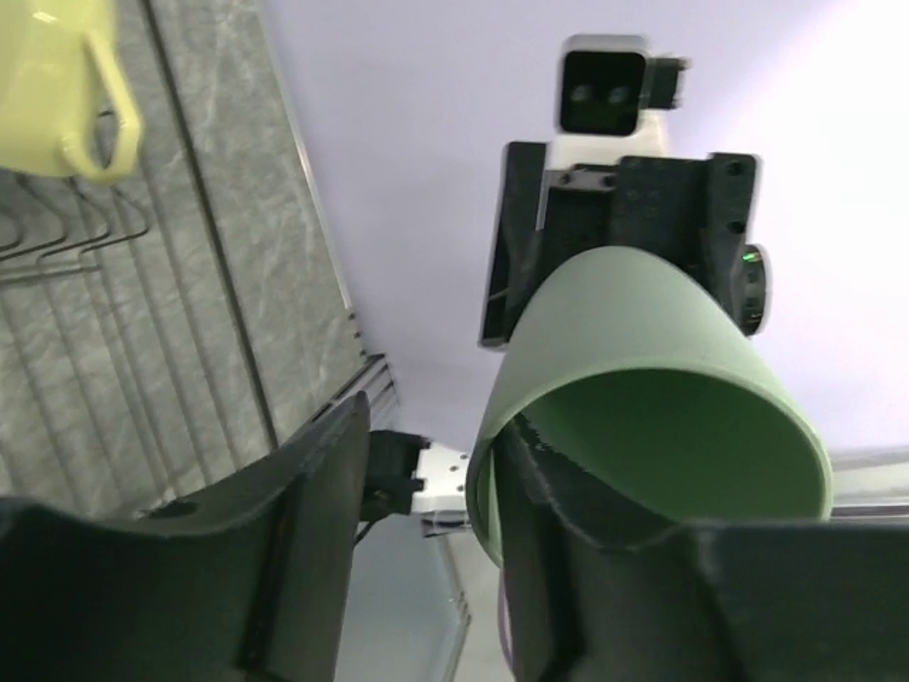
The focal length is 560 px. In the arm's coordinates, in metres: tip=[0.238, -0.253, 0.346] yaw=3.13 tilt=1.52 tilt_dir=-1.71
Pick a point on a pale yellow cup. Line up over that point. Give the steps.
Pale yellow cup: pixel (58, 43)
Spot straight below the gripper: left of the image
Error right in the image ≈ -0.053 m (measured parallel to the ground, though from here the point appears right of the landing spot)
Error up in the image ≈ 0.207 m
Image right, in the arm's axes = (cos(yaw), sin(yaw)) = (cos(3.13), sin(3.13)) = (-1.000, 0.012)
Image up, in the arm's axes = (-sin(yaw), cos(yaw)) = (-0.012, -1.000)
Move = error right * image right + error up * image up = -0.053 * (-1.000, 0.012) + 0.207 * (-0.012, -1.000) = (0.051, -0.208) m
Goal = tip + move = (0.238, -0.253) + (0.051, -0.208) = (0.289, -0.461) m
Length of the move = sqrt(0.051^2 + (-0.208)^2) = 0.214 m
Lined up already (within 0.02 m)? 0.214 >= 0.02, so no
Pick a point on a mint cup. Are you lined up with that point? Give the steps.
Mint cup: pixel (622, 391)
Spot straight below the gripper: left of the image
Error right in the image ≈ 0.059 m
Error up in the image ≈ 0.026 m
Image right, in the arm's axes = (cos(yaw), sin(yaw)) = (cos(3.13), sin(3.13)) = (-1.000, 0.012)
Image up, in the arm's axes = (-sin(yaw), cos(yaw)) = (-0.012, -1.000)
Move = error right * image right + error up * image up = 0.059 * (-1.000, 0.012) + 0.026 * (-0.012, -1.000) = (-0.059, -0.025) m
Goal = tip + move = (0.238, -0.253) + (-0.059, -0.025) = (0.179, -0.278) m
Length of the move = sqrt((-0.059)^2 + (-0.025)^2) = 0.064 m
Lined up (within 0.02 m)? 0.064 >= 0.02, so no
